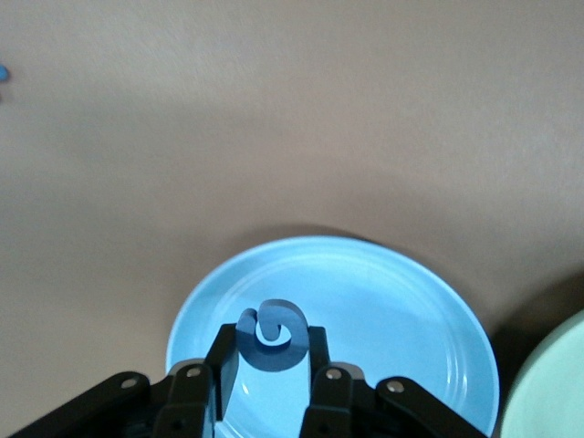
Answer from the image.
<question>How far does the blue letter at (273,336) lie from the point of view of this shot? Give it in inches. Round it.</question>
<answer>6</answer>
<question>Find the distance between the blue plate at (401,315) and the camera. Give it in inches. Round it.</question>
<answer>8</answer>
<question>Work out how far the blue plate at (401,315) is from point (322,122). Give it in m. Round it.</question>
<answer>0.12</answer>
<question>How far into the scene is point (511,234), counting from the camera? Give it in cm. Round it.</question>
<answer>20</answer>
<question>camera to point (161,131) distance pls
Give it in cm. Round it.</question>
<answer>22</answer>
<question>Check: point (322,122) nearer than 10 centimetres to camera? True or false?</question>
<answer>false</answer>
